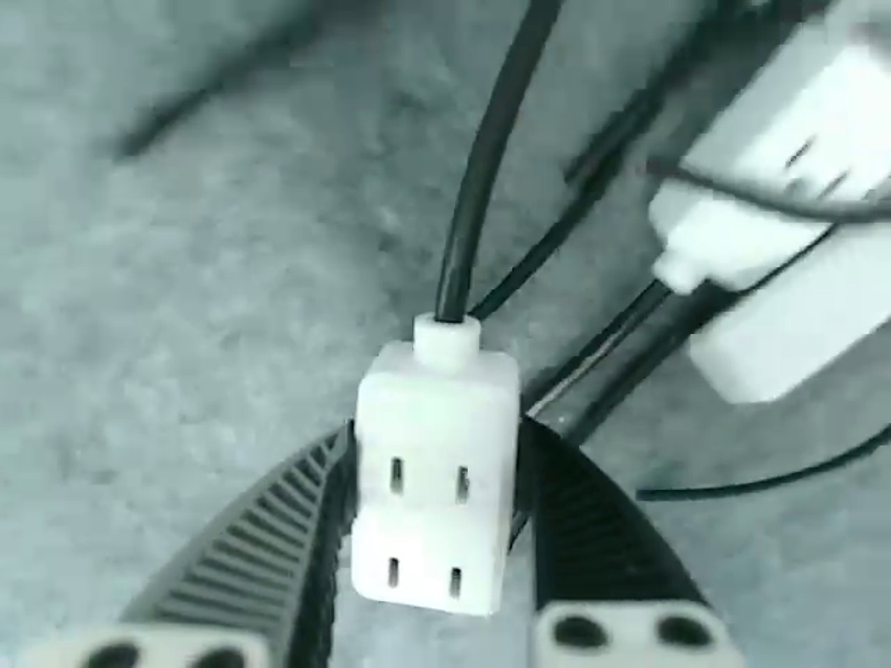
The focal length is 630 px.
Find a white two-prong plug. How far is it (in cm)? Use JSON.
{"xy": [437, 411], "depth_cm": 11.1}
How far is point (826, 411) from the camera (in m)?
0.182
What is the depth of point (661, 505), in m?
0.200
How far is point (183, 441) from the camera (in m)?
0.195
